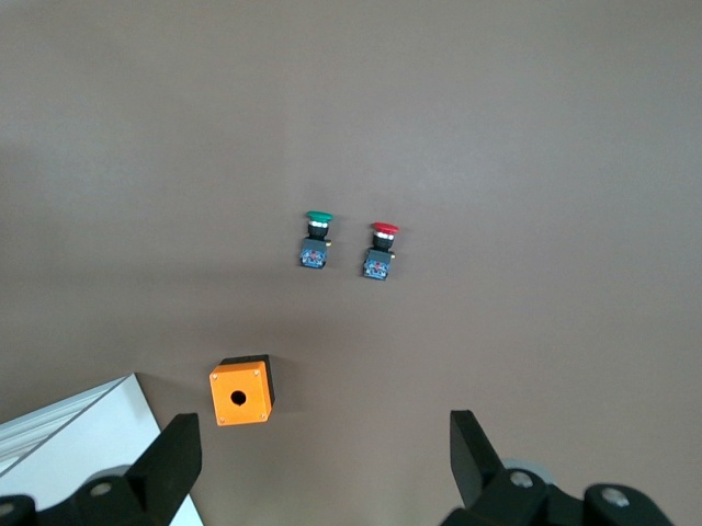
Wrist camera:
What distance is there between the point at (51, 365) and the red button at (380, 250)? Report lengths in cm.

53.9

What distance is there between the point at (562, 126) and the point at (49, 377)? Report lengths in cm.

85.8

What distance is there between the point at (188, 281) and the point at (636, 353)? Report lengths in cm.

69.1

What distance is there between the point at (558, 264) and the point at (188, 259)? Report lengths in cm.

55.1

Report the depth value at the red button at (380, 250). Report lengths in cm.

60.8

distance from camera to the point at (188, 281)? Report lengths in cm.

63.5

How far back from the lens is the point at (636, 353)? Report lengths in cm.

64.4

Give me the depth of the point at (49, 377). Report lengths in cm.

65.4

